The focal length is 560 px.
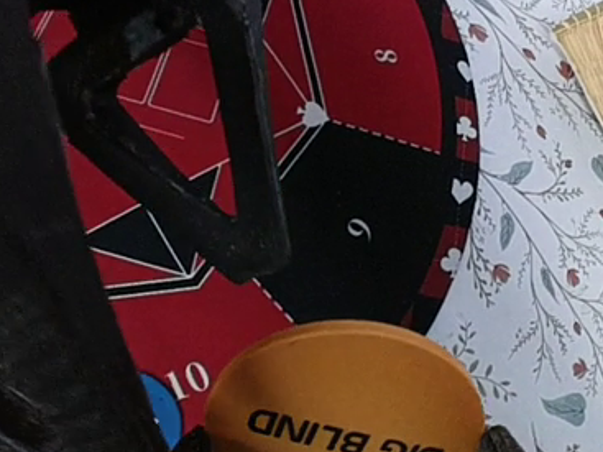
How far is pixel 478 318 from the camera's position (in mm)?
288

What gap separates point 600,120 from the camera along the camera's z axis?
1.056 ft

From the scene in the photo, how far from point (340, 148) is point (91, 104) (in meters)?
0.18

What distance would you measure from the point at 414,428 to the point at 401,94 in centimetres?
25.5

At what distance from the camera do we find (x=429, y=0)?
342 millimetres

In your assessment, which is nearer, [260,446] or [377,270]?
[260,446]

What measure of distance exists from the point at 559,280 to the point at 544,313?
24mm

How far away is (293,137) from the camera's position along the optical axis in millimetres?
290

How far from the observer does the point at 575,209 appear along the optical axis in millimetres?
324

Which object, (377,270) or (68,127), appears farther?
(377,270)

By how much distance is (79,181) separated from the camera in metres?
0.26

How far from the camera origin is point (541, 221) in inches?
12.41

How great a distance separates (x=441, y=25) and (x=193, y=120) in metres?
0.17

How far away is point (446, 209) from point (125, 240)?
0.17 meters

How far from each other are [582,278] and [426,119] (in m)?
0.14

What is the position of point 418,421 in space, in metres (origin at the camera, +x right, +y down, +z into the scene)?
(0.019, 0.032, 0.087)

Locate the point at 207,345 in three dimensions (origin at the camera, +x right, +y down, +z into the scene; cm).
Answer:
(-4.3, 5.5, 25.1)

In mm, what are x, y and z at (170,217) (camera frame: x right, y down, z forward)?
(-31, -2, 131)

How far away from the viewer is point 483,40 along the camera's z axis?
13.67 inches

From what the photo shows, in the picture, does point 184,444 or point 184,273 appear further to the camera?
point 184,273

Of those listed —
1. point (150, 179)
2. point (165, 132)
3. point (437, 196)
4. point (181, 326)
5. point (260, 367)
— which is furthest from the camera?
point (437, 196)

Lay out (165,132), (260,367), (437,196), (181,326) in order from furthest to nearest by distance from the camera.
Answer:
(437,196) > (165,132) > (181,326) > (260,367)

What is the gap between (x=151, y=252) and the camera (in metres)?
0.26
